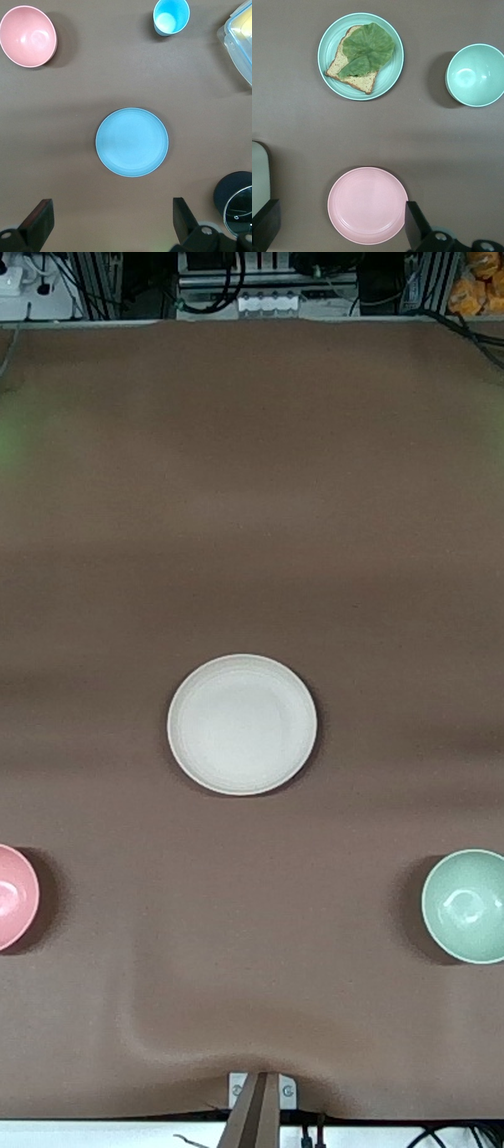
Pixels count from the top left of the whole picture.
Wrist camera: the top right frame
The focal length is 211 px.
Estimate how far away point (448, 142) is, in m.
0.519
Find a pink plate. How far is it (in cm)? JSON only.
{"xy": [367, 204], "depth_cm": 53.9}
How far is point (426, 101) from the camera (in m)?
0.512
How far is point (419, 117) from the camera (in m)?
0.516
